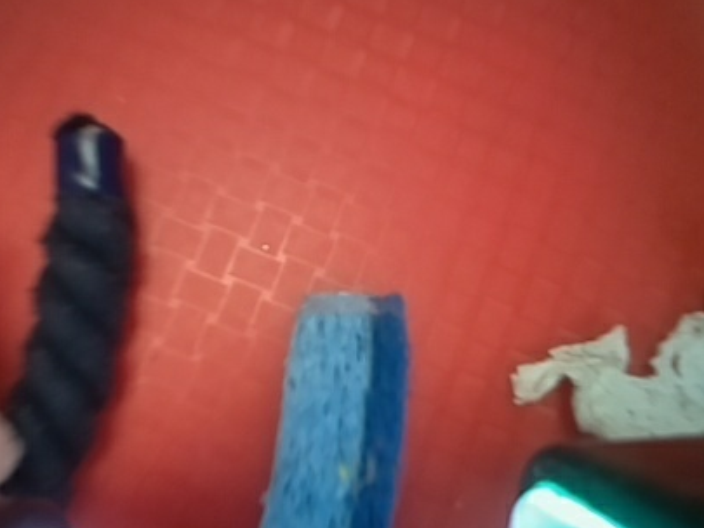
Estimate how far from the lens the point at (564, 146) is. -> Roughly 126mm from the viewpoint.
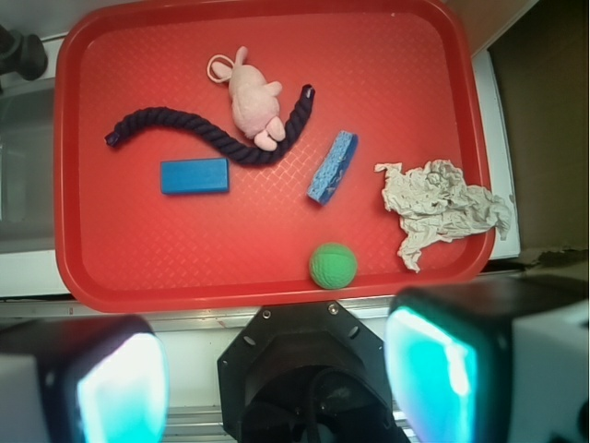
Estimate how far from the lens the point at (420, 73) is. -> Roughly 293mm from the viewpoint.
